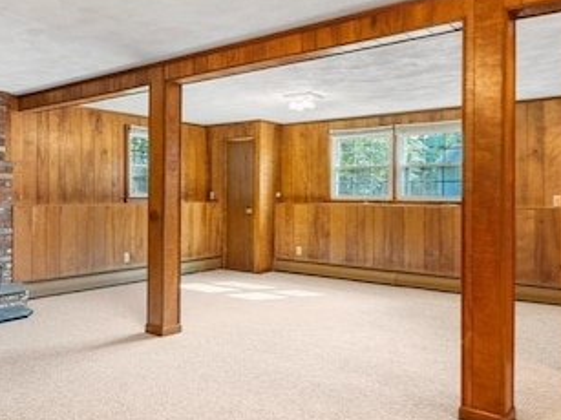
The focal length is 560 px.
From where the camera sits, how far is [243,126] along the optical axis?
8.81 metres

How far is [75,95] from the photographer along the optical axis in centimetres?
538

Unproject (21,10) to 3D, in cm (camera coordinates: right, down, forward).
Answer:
(-161, -124, 325)

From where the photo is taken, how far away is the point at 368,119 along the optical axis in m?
8.15

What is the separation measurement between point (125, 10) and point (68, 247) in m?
4.08

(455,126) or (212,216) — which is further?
(212,216)

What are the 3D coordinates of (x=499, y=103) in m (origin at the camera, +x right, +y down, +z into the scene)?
(1.11, -0.56, 3.09)

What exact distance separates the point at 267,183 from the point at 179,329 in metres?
4.30

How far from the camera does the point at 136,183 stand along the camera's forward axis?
25.8 ft

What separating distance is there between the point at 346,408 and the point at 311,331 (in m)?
1.80

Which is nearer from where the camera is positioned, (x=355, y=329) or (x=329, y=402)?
(x=329, y=402)

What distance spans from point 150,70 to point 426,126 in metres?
4.29

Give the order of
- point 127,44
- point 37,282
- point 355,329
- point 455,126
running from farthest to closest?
point 455,126 → point 37,282 → point 355,329 → point 127,44

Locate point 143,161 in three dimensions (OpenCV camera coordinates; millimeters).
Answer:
(-2033, -714, 7998)

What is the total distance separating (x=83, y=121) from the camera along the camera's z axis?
7.03m

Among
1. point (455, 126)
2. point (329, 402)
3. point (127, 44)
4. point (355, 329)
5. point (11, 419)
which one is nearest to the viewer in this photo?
point (11, 419)

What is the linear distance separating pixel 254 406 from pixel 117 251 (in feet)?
14.9

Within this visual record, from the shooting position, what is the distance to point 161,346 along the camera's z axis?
4.38 meters

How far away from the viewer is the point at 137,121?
25.7 feet

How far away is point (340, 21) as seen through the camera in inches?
142

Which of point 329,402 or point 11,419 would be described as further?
point 329,402

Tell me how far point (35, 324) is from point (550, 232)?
567cm

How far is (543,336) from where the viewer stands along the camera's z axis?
5221 millimetres
